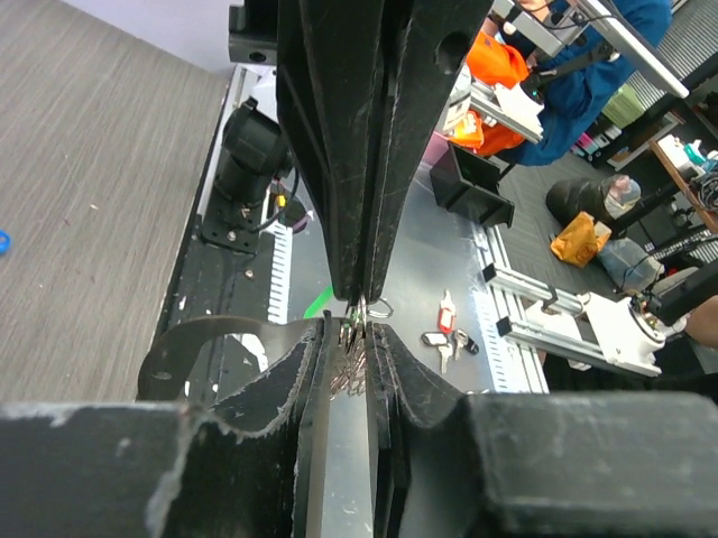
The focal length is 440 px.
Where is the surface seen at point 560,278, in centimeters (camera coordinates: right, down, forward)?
(127.0, 4.5, 277.8)

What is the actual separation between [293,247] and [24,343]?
31.6 centimetres

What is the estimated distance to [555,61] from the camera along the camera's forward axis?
4.250 feet

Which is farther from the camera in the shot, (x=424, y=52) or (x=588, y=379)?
(x=588, y=379)

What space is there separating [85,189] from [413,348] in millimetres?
446

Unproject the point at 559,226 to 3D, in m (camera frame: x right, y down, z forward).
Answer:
(1.481, -0.330, 3.259)

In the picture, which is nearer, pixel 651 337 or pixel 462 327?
pixel 462 327

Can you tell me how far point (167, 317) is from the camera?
45.5 centimetres

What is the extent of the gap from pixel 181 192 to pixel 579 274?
2.963m

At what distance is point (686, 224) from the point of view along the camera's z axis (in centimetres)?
330.7

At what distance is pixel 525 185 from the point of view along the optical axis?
336.4cm

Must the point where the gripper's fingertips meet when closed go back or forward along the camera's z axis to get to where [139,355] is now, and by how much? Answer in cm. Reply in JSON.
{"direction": "forward", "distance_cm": 26.7}

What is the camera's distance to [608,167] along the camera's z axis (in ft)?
14.614

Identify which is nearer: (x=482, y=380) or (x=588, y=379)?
(x=482, y=380)

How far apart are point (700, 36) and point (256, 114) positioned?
16.113 ft

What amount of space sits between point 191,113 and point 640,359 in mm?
892

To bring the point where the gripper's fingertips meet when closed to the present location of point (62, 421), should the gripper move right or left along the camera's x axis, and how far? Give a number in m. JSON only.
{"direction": "left", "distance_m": 0.019}

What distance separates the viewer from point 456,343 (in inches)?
25.89

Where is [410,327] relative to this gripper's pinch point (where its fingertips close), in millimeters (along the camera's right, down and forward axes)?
(75, 63, 482)

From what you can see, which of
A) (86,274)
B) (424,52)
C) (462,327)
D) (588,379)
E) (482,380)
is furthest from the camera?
(588,379)

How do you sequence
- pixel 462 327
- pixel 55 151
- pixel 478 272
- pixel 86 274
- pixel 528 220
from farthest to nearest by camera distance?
pixel 528 220 → pixel 478 272 → pixel 462 327 → pixel 55 151 → pixel 86 274

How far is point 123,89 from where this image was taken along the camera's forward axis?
23.59 inches

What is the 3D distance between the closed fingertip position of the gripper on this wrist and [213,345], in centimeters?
34.9

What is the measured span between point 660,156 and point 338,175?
9.884 feet

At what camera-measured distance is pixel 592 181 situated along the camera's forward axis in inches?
123.99

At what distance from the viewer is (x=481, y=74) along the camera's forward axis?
1372 mm

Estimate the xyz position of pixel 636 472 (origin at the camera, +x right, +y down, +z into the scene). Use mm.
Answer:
(20, 14, 31)
